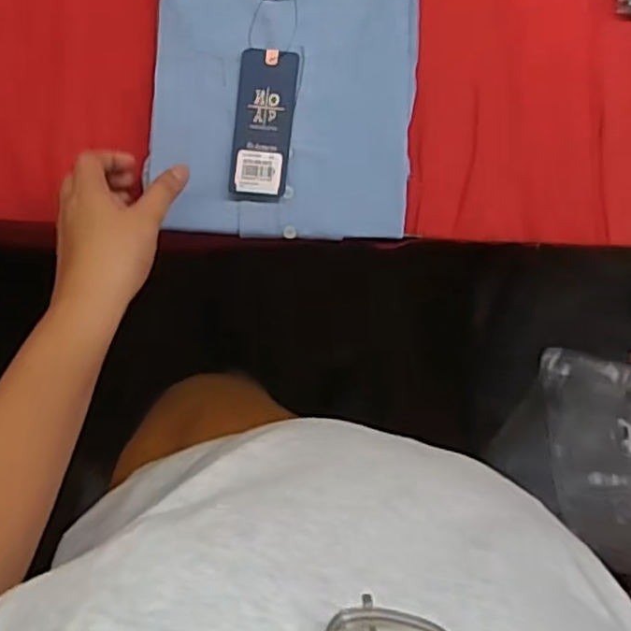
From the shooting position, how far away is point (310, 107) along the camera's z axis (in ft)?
1.737

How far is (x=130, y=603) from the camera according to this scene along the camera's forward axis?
257 mm

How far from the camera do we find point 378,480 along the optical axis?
0.393 metres

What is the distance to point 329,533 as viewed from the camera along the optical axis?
321 mm

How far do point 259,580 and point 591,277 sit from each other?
90.2 centimetres

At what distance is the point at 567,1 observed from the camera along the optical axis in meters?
0.558

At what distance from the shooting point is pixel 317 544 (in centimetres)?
31.1

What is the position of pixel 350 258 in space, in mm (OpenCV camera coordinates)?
(59, -129, 1378)

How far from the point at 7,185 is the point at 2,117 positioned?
6.1 cm

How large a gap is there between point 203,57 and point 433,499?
363 millimetres

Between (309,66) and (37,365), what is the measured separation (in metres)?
0.310

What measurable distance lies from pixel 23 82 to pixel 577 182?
477mm

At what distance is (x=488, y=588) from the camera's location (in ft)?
1.032

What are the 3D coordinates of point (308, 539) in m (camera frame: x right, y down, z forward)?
(-0.007, 0.085, 0.310)

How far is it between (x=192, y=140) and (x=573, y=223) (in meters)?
0.319

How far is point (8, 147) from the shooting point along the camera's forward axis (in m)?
0.547

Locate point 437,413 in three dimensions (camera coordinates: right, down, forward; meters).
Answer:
(0.199, 0.147, 1.332)

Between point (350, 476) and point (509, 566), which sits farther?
point (350, 476)

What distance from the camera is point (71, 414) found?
424 mm
